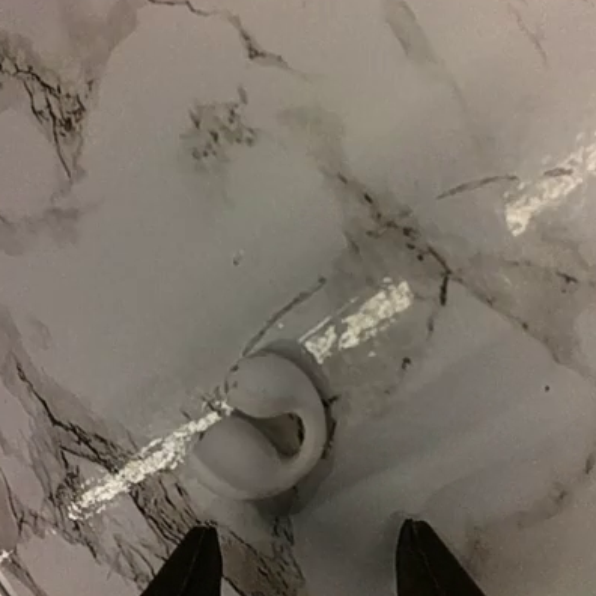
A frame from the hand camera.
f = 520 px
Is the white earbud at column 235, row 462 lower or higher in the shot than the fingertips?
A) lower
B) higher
B) higher
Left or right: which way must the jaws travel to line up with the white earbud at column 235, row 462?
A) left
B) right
A) left
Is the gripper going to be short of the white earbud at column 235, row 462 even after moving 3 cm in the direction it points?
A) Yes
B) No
B) No
